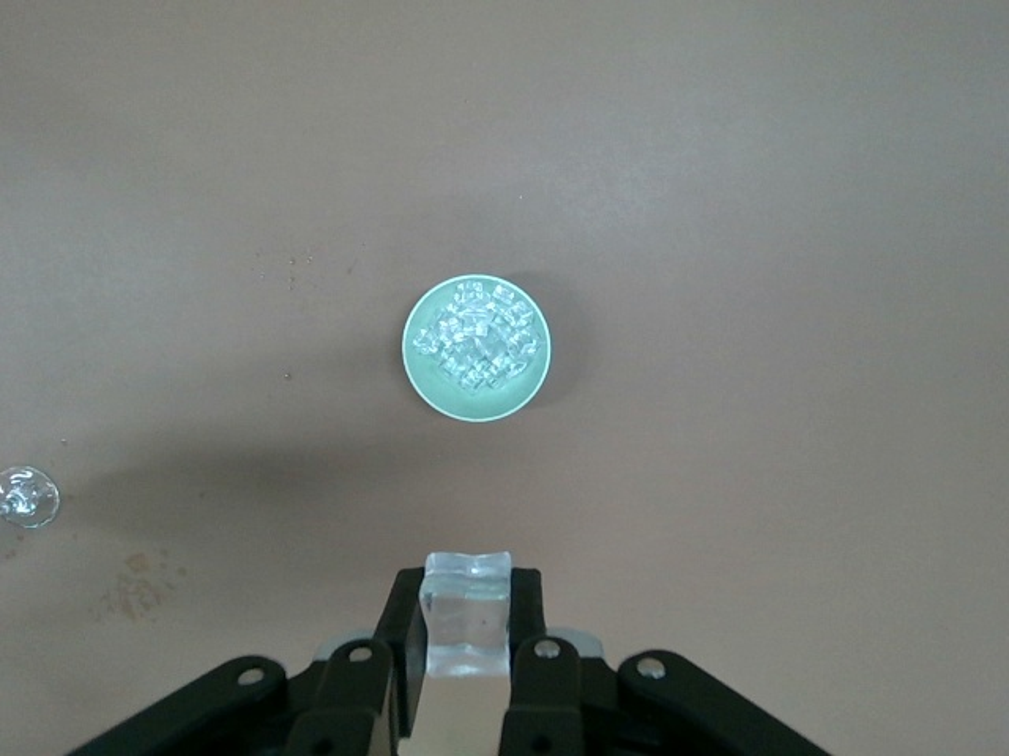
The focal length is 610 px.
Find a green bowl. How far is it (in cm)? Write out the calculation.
Location: (489, 405)
Endpoints: (402, 348), (551, 348)
Size in the image = 551 - 402 = 149 px
Actual size ~ 13.5 cm
Distance = focal length * actual size / size in the image = 610 * 13.5 / 149 = 55.3 cm
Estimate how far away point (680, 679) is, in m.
0.105
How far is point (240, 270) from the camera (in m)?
0.592
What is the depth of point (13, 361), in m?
0.619
